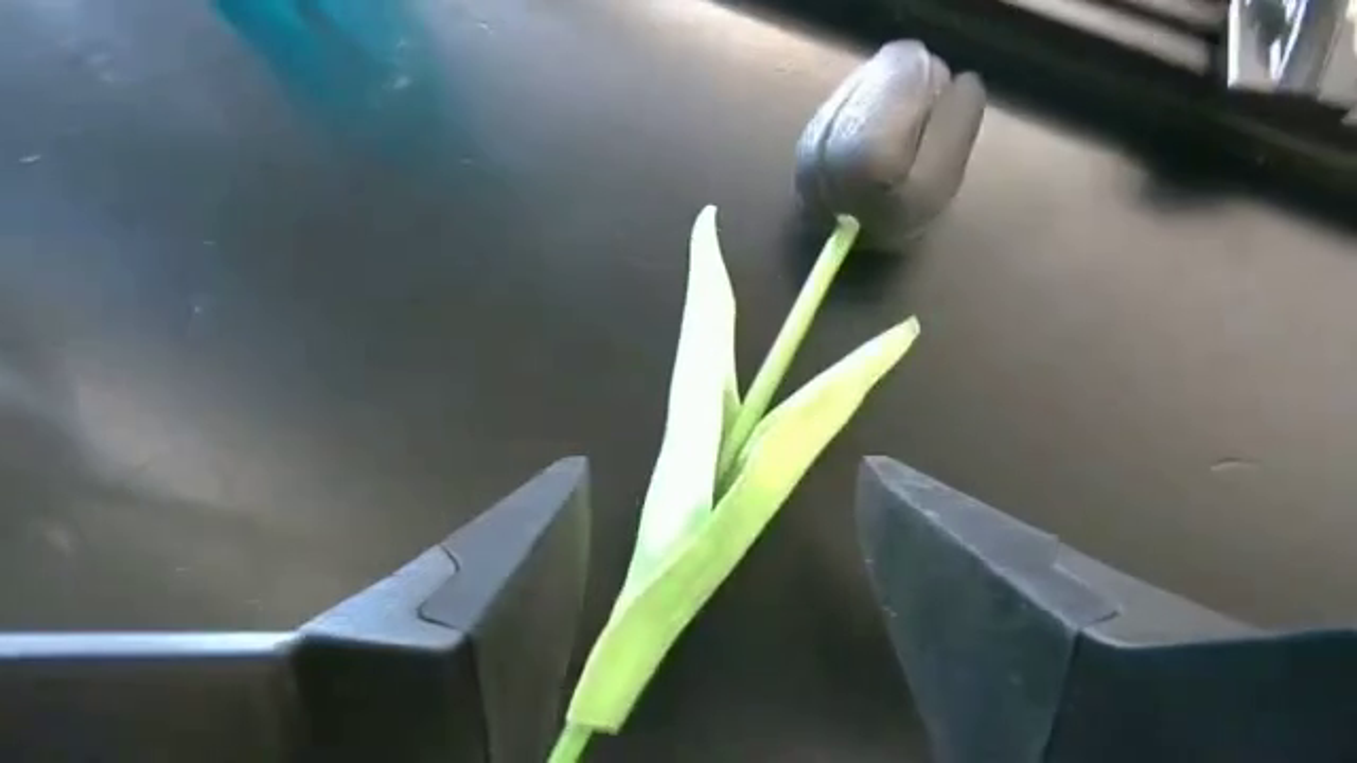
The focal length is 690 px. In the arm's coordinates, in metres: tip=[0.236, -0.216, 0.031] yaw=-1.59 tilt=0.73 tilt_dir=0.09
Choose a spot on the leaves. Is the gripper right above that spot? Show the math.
Leaves: at (711, 458)
Going straight down, the gripper lands at: (740, 518)
Offset right in the picture: about -0.005 m
Offset up in the picture: about 0.011 m
Picture right, in the arm's axes = (cos(yaw), sin(yaw)) = (cos(-1.59), sin(-1.59)) = (-0.019, -1.000)
Picture up, in the arm's axes = (-sin(yaw), cos(yaw)) = (1.000, -0.019)
Move = offset right * picture right + offset up * picture up = -0.005 * (-0.019, -1.000) + 0.011 * (1.000, -0.019) = (0.011, 0.005) m
Target = tip + move = (0.236, -0.216) + (0.011, 0.005) = (0.247, -0.211) m
Length of the move = sqrt(0.011^2 + 0.005^2) = 0.012 m
Lined up (within 0.02 m)? 0.012 < 0.02, so yes
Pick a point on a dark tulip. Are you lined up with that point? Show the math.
Dark tulip: at (891, 117)
Going straight down, the gripper lands at: (740, 518)
Offset right in the picture: about 0.033 m
Offset up in the picture: about 0.076 m
Picture right, in the arm's axes = (cos(yaw), sin(yaw)) = (cos(-1.59), sin(-1.59)) = (-0.019, -1.000)
Picture up, in the arm's axes = (-sin(yaw), cos(yaw)) = (1.000, -0.019)
Move = offset right * picture right + offset up * picture up = 0.033 * (-0.019, -1.000) + 0.076 * (1.000, -0.019) = (0.075, -0.034) m
Target = tip + move = (0.236, -0.216) + (0.075, -0.034) = (0.311, -0.250) m
Length of the move = sqrt(0.075^2 + (-0.034)^2) = 0.082 m
Lined up (within 0.02 m)? 0.082 >= 0.02, so no
